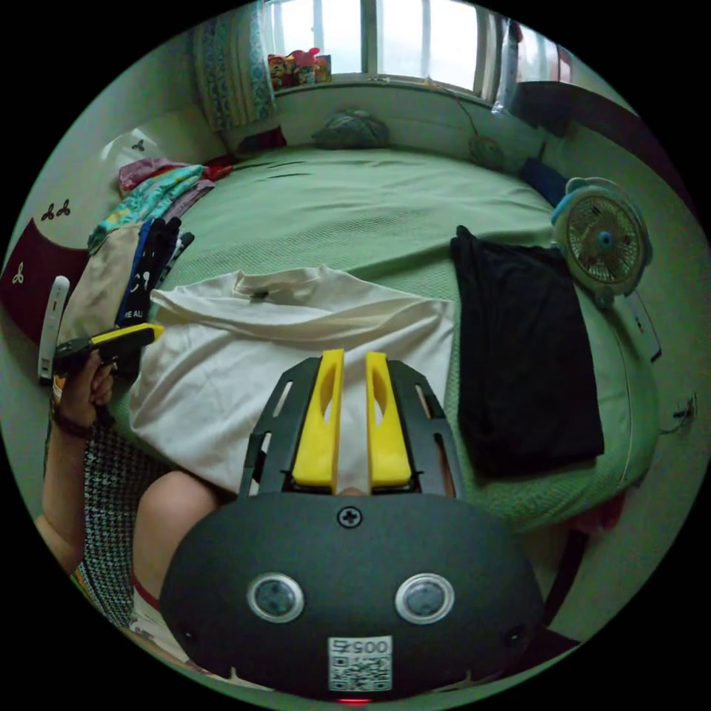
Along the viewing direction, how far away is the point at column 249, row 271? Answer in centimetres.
32.3 cm

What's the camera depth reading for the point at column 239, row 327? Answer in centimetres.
27.0 cm

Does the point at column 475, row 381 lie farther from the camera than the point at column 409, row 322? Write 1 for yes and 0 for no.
0

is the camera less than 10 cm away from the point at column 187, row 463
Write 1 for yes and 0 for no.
0

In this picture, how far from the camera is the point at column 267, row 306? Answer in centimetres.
27.7 cm

